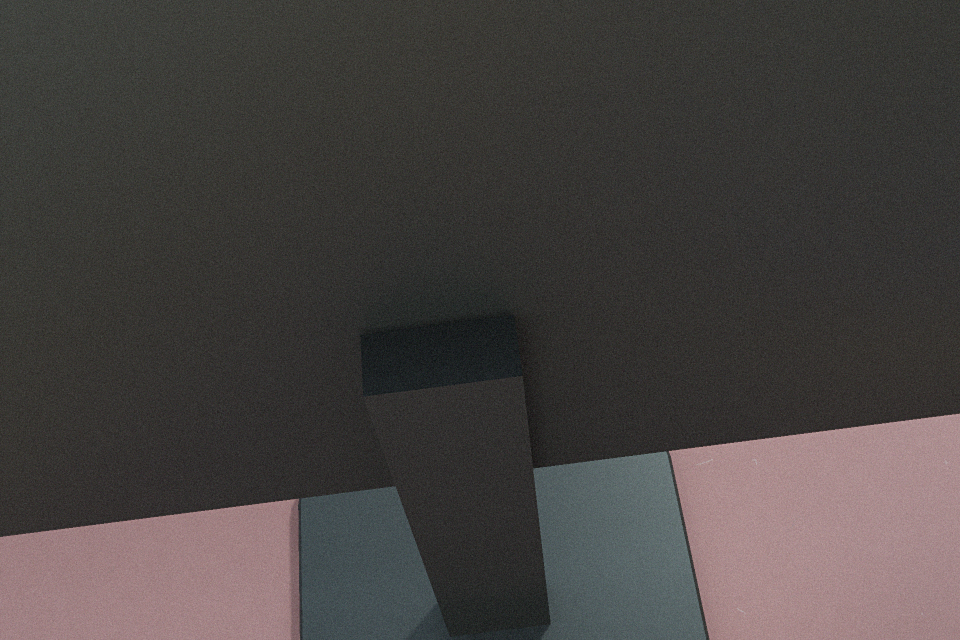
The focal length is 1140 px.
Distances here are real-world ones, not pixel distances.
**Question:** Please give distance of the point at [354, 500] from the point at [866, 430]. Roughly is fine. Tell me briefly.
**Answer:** Straight line: 30 centimetres.

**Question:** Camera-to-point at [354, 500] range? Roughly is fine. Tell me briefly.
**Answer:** About 66 centimetres.

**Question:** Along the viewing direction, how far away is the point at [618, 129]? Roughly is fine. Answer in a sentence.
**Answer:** I'd say 33 centimetres.

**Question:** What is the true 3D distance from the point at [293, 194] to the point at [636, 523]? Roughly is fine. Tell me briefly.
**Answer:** Best guess: 37 centimetres.

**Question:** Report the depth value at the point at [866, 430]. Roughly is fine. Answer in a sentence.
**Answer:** It's about 67 centimetres away.

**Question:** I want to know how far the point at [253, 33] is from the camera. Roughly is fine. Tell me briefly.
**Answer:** 28 centimetres from the camera.

